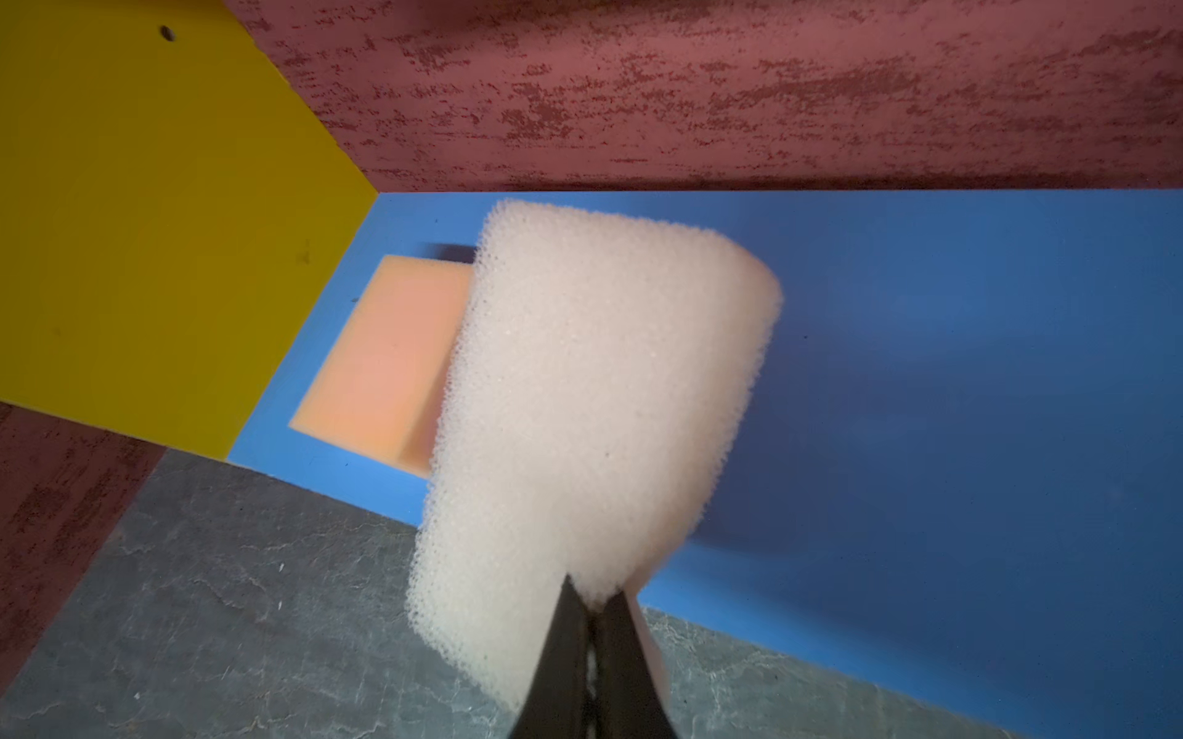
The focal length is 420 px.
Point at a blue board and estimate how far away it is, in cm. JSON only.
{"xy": [938, 537], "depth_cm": 14.0}
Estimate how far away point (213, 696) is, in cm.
33.3
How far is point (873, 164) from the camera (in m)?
0.32
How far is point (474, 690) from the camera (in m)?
0.29
